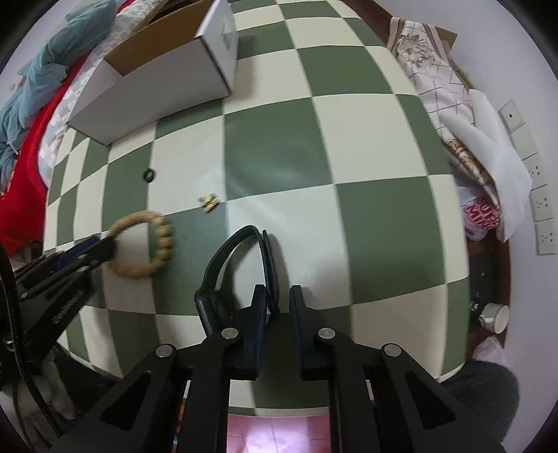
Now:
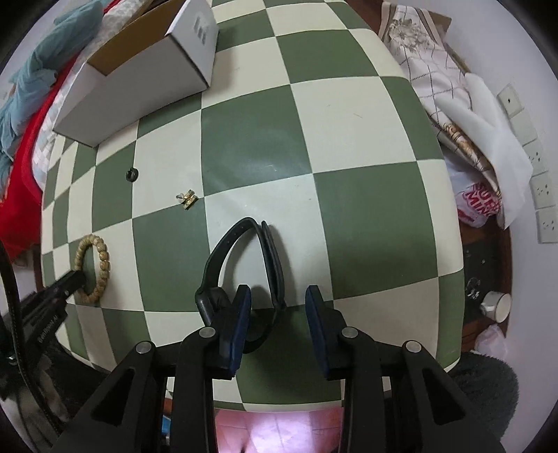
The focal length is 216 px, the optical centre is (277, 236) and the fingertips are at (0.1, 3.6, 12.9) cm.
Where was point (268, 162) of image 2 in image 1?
[291, 171]
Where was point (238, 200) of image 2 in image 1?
[261, 206]
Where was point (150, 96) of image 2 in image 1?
[171, 97]
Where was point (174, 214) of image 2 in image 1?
[194, 217]
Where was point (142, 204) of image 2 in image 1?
[158, 205]
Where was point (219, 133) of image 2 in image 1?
[241, 140]
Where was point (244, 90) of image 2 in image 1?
[267, 99]
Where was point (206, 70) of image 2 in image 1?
[230, 77]
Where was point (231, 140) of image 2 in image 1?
[255, 147]
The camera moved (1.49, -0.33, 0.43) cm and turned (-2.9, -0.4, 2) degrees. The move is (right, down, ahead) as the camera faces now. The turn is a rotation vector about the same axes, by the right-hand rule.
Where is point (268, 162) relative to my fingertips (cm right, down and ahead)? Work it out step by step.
Match in image 1: (291, 171)
Lens distortion: small
Corrected for the turn = (291, 171) rotated by (2.9, 0.4, -2) degrees = (290, 158)
Disparity in x = 290 - 268 = 22 px
Pixels from centre = 290 - 277 = 13 px
Depth = (focal length · move right - pixels from centre · move ahead) / disparity = (216 · 1.49 - 13 · 0.43) / 22 = (321.84 - 5.59) / 22 = 316.25 / 22 = 14.4 cm
Right of the camera ≈ -0.6 cm
Down from the camera ≈ -5.1 cm
Offset = (right, down, depth) - fingertips = (-0.6, -5.1, 14.4) - (0.1, 3.6, 12.9) = (-0.7, -8.7, 1.5) cm
If I closed now, would that point be between the fingertips? no
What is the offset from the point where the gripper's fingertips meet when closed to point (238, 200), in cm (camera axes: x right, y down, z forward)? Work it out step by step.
Match in image 1: (261, 206)
Lens distortion: small
Corrected for the turn = (261, 206) rotated by (2.9, 0.4, -2) degrees = (261, 195)
Disparity in x = 261 - 238 = 23 px
Pixels from centre = 261 - 277 = -16 px
Depth = (focal length · move right - pixels from centre · move ahead) / disparity = (216 · 1.49 - (-16) · 0.43) / 23 = (321.84 - (-6.88)) / 23 = 328.72 / 23 = 14.3 cm
Right of the camera ≈ -2.7 cm
Down from the camera ≈ -2.5 cm
Offset = (right, down, depth) - fingertips = (-2.7, -2.5, 14.3) - (0.1, 3.6, 12.9) = (-2.8, -6.1, 1.4) cm
If I closed now, would that point be between the fingertips? no
